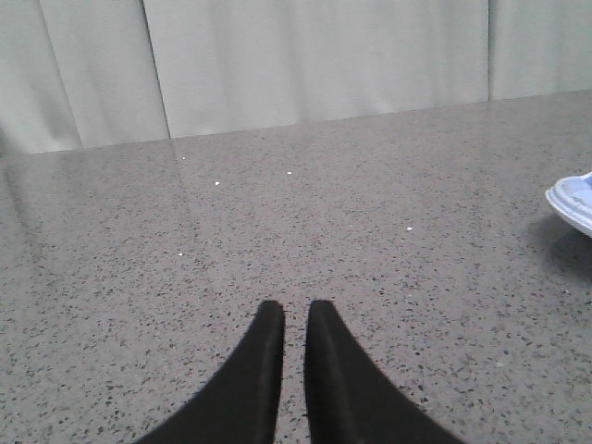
Estimate the camera's range to point (289, 117). (Unit: m)
0.625 m
Judge whether point (265, 19) lies more than 0.26 m away from the camera.
Yes
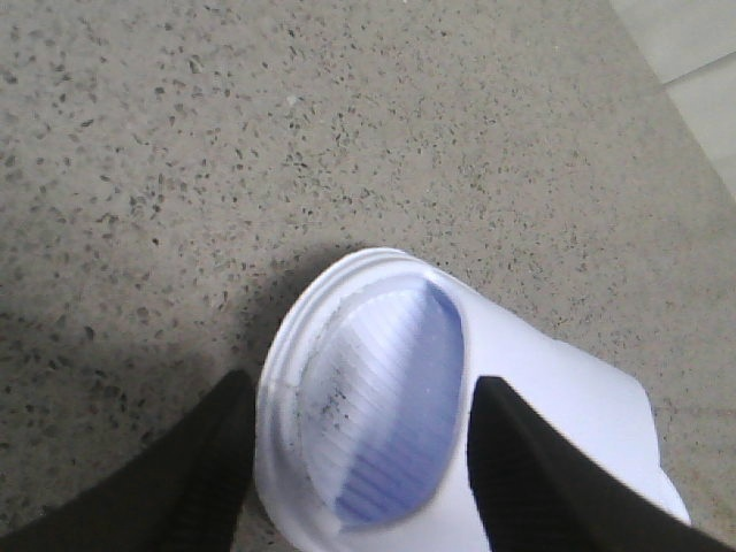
Estimate the camera's range to point (589, 93). (Unit: m)
0.345 m
Judge whether point (591, 247) lies more than 0.12 m away from the camera.
Yes
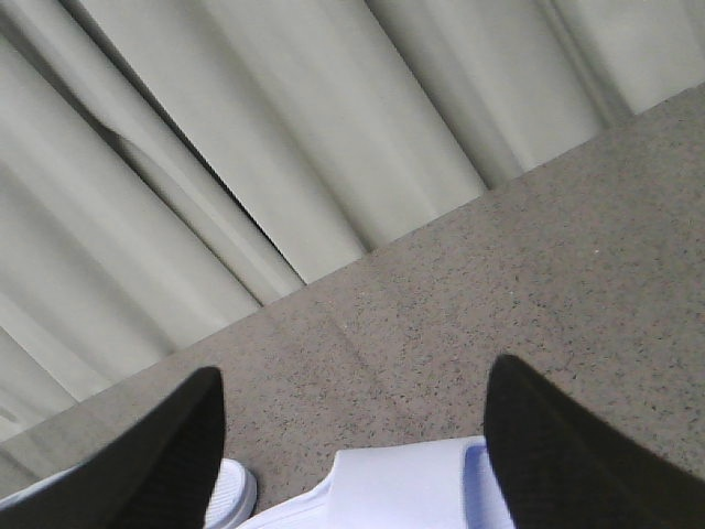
Estimate the camera's range to point (18, 95). (Unit: m)
0.633 m
Judge whether point (339, 64) lies more than 1 m away from the camera.
No
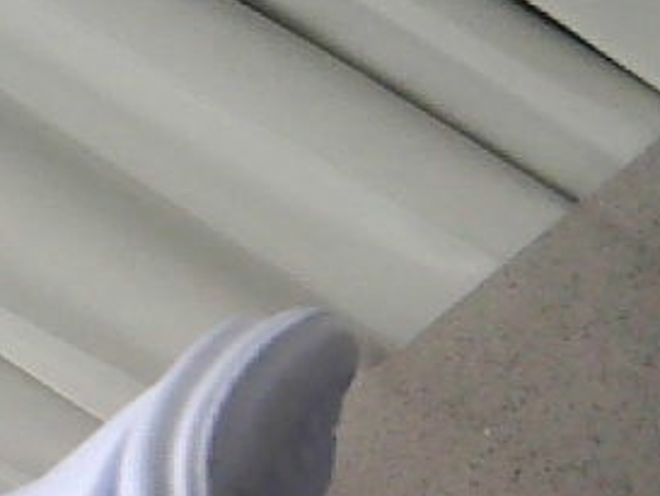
Estimate the camera's range to point (218, 105). (Unit: m)
0.633 m
Judge whether point (199, 151) lies more than 1.7 m away from the camera.
No
